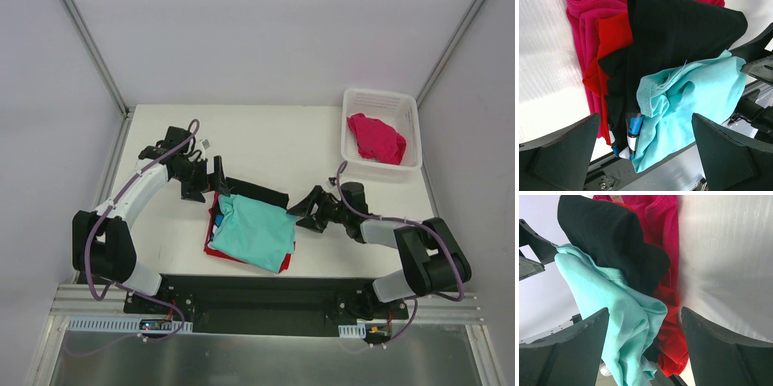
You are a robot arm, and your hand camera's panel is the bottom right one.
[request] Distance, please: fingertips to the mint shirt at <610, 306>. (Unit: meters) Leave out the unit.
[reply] 0.034
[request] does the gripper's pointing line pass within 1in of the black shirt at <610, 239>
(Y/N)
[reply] N
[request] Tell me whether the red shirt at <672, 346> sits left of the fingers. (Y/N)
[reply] N
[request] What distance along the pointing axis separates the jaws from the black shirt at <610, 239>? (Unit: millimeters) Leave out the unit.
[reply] 37
